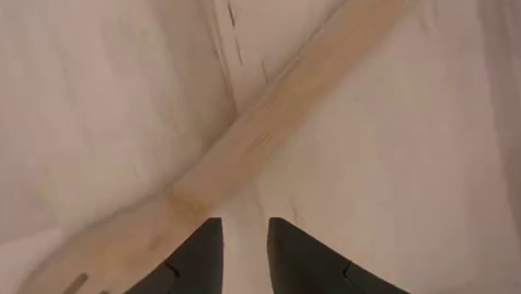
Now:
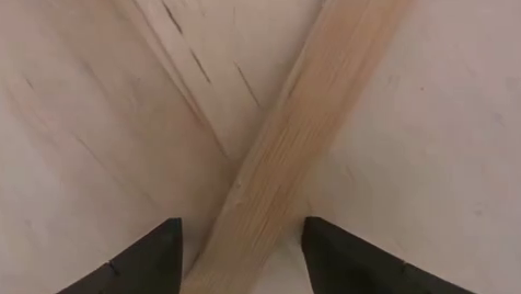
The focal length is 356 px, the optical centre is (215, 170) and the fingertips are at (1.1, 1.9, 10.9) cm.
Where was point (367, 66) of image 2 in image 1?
[334, 83]
